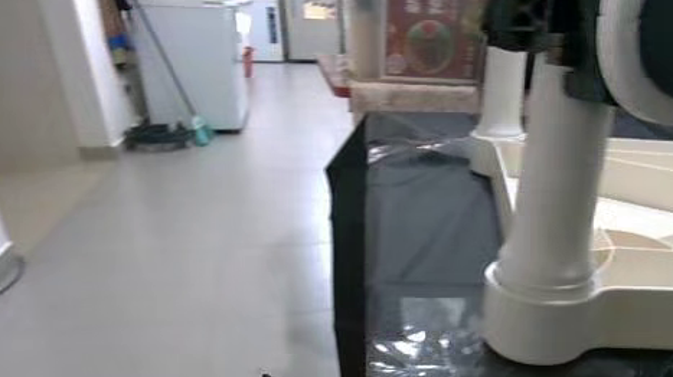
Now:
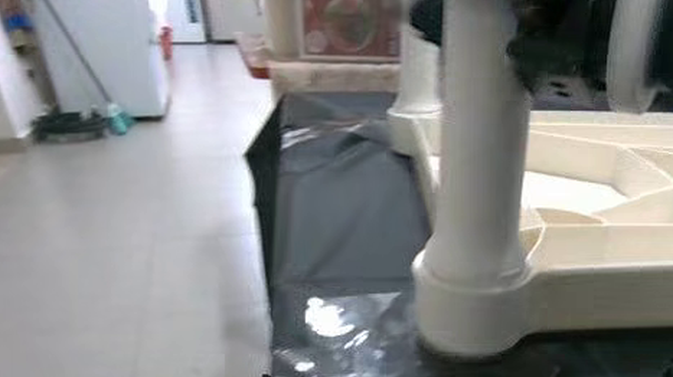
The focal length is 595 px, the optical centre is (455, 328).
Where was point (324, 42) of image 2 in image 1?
[404, 64]
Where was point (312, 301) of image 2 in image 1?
[400, 303]
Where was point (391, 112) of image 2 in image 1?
[473, 135]
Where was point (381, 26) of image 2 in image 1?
[459, 50]
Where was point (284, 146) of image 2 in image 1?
[370, 160]
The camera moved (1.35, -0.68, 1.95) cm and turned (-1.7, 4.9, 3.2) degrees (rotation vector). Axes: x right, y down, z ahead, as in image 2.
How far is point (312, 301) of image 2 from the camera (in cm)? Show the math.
Same point in image 1: (400, 303)
Lens distortion: small
With the camera's turn undone = (400, 303) rotated by (1.7, -4.9, -3.2) degrees = (346, 289)
Shift in x = 346 − 312 = 34 px
Pixels from centre = 346 − 455 = -109 px
Depth = (focal length × move right − pixels from centre × move ahead) / shift = (595 × 1.35 − (-109) × 1.95) / 34 = (803.25 − (-212.55)) / 34 = 1015.8 / 34 = 29.9 cm
